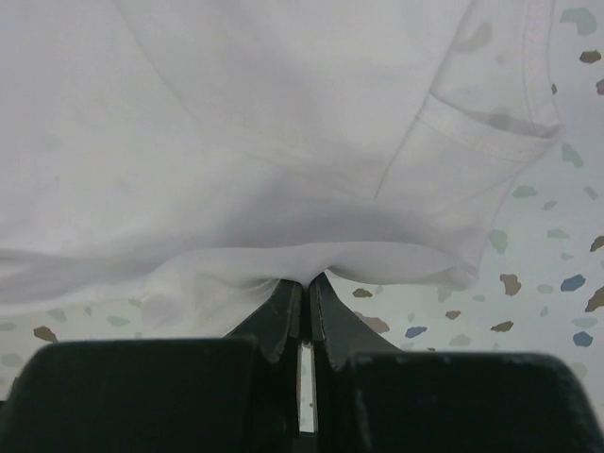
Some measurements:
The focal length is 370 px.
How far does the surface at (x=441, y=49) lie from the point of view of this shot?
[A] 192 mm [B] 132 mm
[A] 192 mm
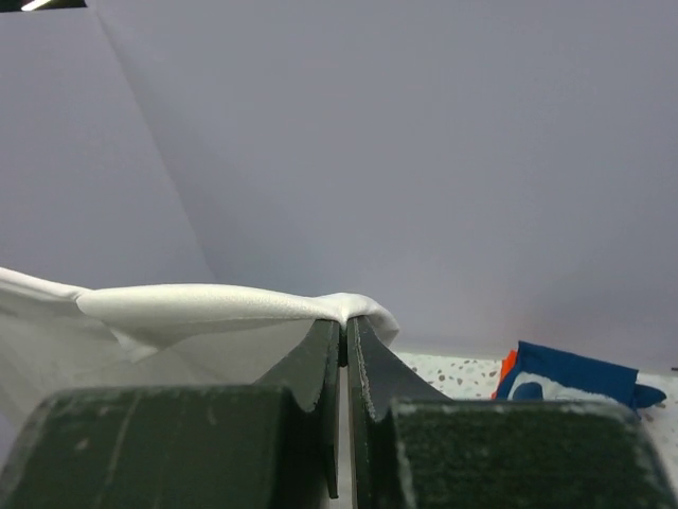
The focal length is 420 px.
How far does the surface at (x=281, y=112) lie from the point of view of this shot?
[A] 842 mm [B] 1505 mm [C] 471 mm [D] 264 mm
[A] 842 mm
